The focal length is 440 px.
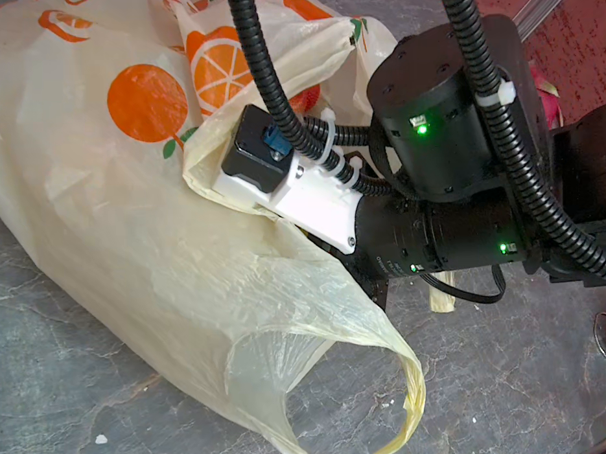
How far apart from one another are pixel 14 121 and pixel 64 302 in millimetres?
123

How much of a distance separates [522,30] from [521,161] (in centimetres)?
89.4

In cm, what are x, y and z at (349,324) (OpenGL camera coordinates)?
(2.2, -4.3, -19.8)

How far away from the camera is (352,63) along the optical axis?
30.6cm

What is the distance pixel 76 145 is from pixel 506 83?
0.678 ft

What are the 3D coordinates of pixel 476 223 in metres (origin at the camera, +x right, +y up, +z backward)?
(0.096, 0.001, -0.228)

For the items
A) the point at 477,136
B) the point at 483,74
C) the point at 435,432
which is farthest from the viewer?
the point at 435,432

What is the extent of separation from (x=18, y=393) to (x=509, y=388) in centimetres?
44.0

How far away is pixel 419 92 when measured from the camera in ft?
0.610

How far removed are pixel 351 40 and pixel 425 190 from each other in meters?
0.125

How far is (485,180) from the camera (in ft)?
0.656

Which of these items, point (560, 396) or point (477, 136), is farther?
point (560, 396)

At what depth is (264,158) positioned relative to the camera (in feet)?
0.772

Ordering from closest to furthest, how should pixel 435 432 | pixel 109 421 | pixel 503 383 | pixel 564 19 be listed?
pixel 109 421 → pixel 435 432 → pixel 503 383 → pixel 564 19

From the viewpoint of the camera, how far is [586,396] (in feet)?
1.613

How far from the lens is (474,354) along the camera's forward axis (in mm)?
448

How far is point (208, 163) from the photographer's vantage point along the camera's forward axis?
0.805ft

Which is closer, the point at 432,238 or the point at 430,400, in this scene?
the point at 432,238

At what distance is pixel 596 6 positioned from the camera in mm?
787

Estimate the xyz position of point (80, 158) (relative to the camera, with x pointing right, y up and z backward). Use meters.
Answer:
(-0.108, 0.030, -0.243)

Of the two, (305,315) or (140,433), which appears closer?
(305,315)

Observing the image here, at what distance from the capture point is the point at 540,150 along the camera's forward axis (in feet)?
0.601

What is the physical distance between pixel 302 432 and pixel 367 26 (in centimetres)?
28.8
